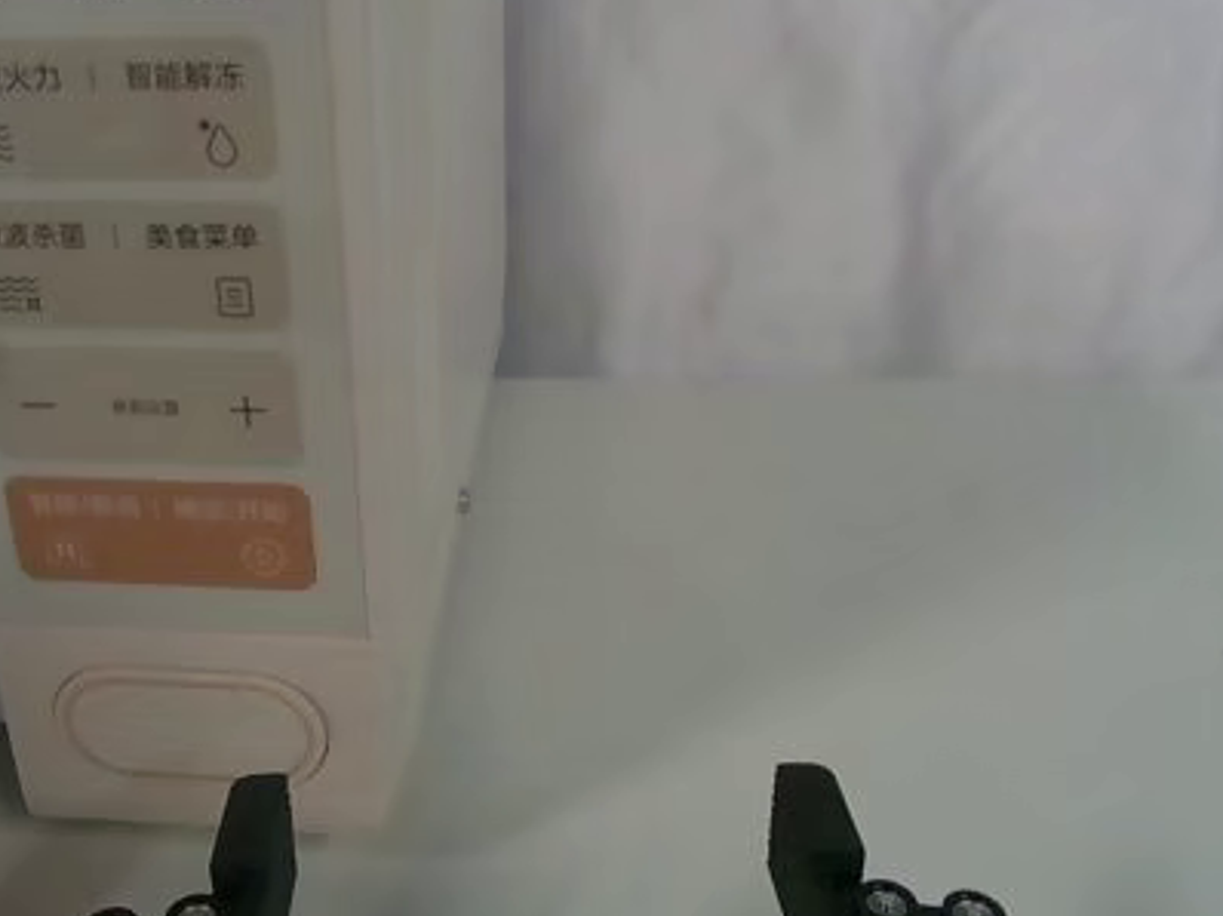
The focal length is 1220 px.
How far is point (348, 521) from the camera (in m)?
0.220
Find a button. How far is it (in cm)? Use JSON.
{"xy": [192, 730], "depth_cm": 24.4}
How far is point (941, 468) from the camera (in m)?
0.423
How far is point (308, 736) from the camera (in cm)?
24.3
